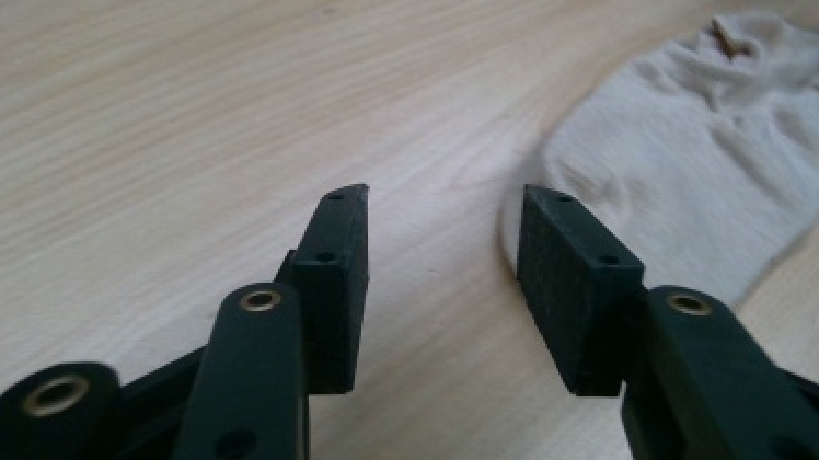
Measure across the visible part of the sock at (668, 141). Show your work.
True size ≈ 8.7 cm
Edge pixels: (607, 82), (780, 250)
Size in pixels = sqrt((780 - 607)^2 + (250 - 82)^2) = 241 px
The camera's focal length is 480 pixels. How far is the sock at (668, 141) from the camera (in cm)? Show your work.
Depth = focal length * true size / size in pixels = 480 * 8.7 / 241 = 17.3 cm
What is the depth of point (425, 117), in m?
0.188
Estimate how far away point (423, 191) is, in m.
0.169
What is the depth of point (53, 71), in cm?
18.5
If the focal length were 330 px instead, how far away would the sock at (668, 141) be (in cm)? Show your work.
Depth = focal length * true size / size in pixels = 330 * 8.7 / 241 = 11.9 cm
